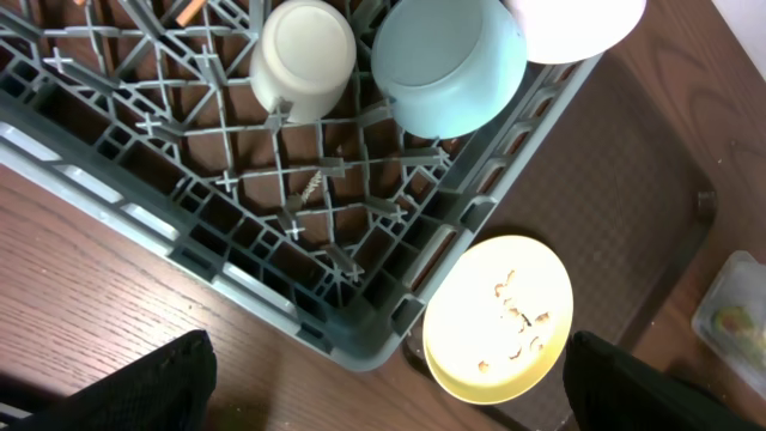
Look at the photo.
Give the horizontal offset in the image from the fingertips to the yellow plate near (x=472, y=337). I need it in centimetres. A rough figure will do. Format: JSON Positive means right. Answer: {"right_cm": 9}
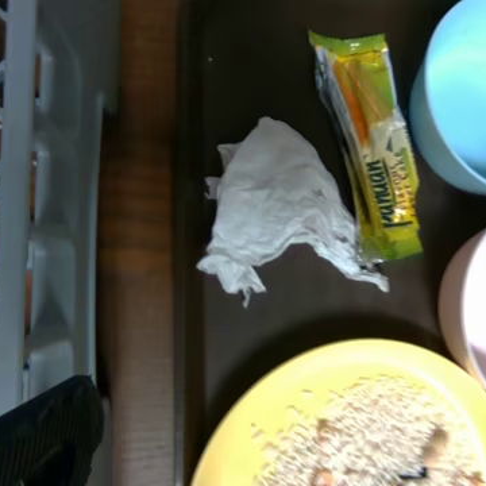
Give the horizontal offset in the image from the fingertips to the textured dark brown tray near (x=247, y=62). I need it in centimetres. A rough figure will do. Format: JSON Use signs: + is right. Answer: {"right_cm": -3}
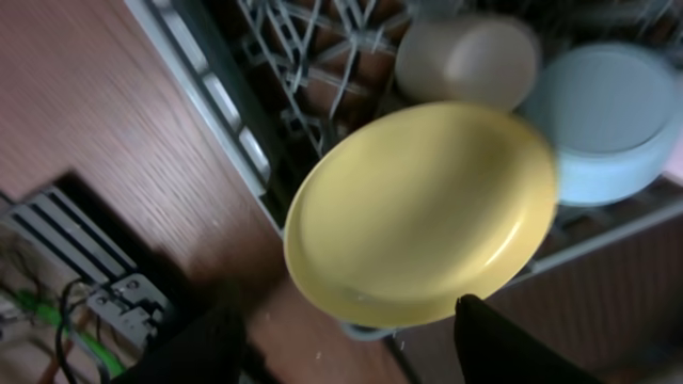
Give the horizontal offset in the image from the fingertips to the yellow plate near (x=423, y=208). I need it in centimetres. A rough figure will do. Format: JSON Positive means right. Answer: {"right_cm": 6}
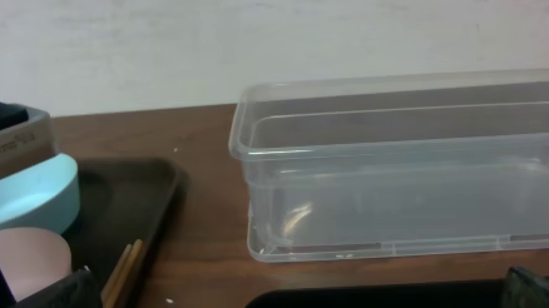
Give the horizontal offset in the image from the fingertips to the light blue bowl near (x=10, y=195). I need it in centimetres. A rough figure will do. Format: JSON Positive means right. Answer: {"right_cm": -29}
